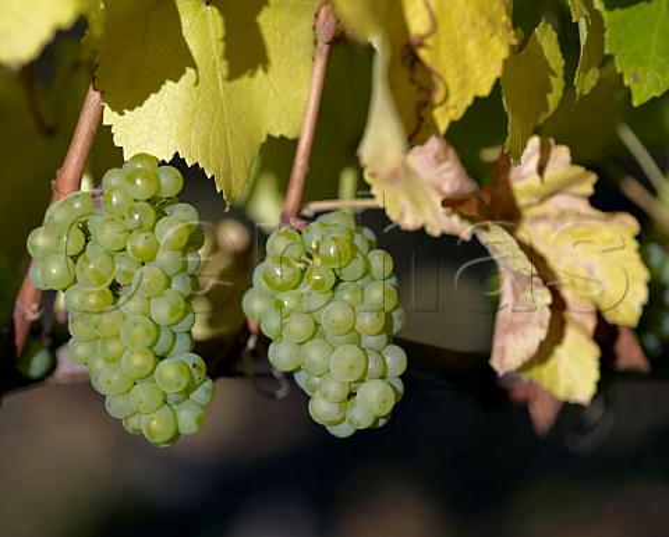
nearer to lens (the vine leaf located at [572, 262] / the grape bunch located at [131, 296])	grape bunch
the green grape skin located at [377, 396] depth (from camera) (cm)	58
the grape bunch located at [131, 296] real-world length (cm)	10
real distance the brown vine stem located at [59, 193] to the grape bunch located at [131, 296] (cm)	5
